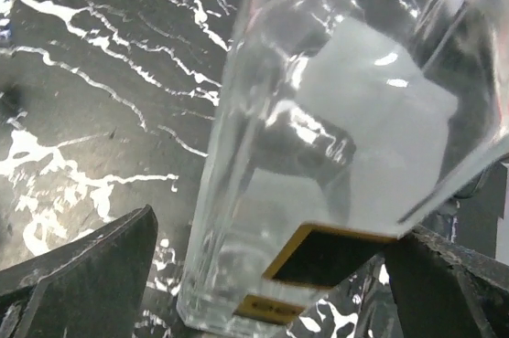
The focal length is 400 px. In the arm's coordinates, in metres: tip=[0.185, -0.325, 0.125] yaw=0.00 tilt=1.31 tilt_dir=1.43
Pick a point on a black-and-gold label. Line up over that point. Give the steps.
Black-and-gold label: at (315, 260)
Going straight down, the gripper lands at: (186, 265)
Offset right in the image ~ 0.003 m
Offset up in the image ~ -0.019 m
Image right, in the arm's axes = (cos(yaw), sin(yaw)) = (cos(0.00), sin(0.00)) = (1.000, 0.000)
Image up, in the arm's axes = (-sin(yaw), cos(yaw)) = (0.000, 1.000)
Move = offset right * image right + offset up * image up = 0.003 * (1.000, 0.000) + (-0.019) * (0.000, 1.000) = (0.003, -0.019) m
Goal = tip + move = (0.185, -0.325) + (0.003, -0.019) = (0.188, -0.344) m
Length of the move = sqrt(0.003**2 + (-0.019)**2) = 0.019 m
Already lined up (within 0.02 m)? 0.019 < 0.02, so yes
